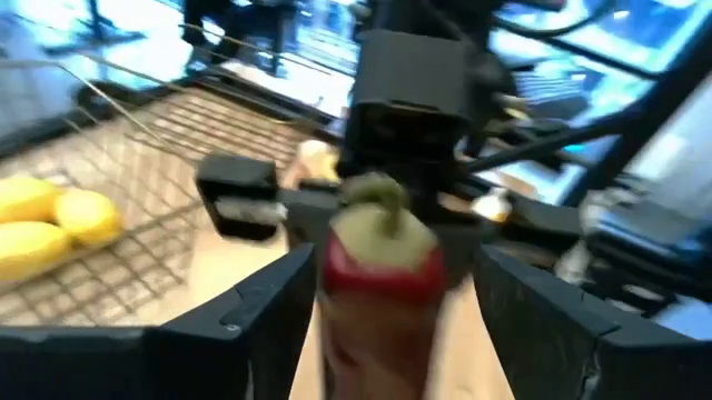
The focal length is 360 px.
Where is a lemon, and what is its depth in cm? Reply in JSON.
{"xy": [87, 217], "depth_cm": 34.7}
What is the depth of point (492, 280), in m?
0.093
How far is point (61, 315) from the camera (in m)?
0.313
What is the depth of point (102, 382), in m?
0.037
